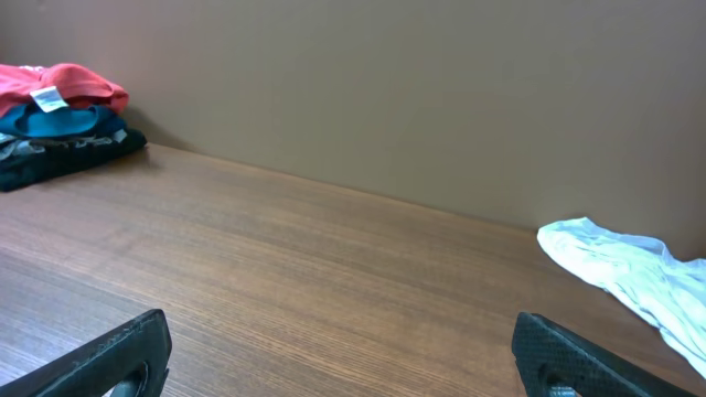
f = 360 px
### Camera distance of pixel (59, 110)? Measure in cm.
55.2

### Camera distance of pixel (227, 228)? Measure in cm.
48.6

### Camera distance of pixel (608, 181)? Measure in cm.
52.1

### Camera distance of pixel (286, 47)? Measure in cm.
58.9

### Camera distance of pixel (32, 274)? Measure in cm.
36.4

